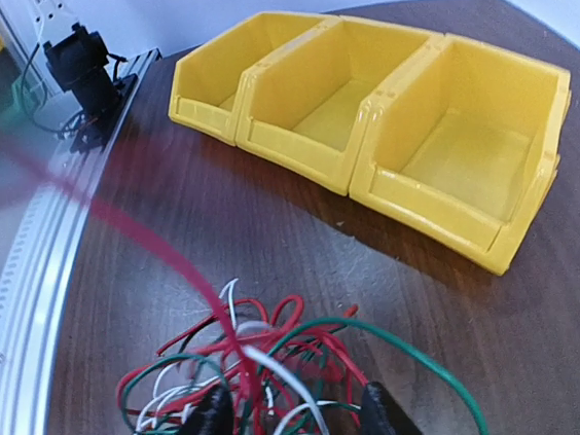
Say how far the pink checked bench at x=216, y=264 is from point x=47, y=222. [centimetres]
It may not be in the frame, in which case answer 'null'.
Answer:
null
Could you estimate how far point x=424, y=187 is from the camera in centimetres?
Answer:
21.2 centimetres.
depth of point x=83, y=181
[centimetres]
Answer:
38.3 centimetres.
At which pixel can you see any yellow bins, and how far away, in centimetres? It may not be in the frame, in which case answer 'null'.
Answer:
x=372, y=128, 22.1 centimetres
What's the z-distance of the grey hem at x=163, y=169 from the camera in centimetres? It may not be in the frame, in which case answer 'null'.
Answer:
null
